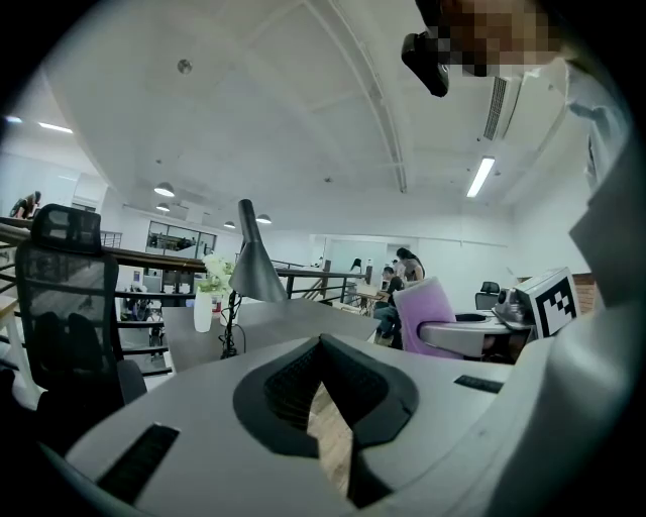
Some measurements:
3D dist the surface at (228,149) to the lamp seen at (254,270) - 13 feet
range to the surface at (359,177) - 12 feet
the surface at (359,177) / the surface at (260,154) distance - 8 feet
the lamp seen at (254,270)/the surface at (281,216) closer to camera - the lamp seen at (254,270)
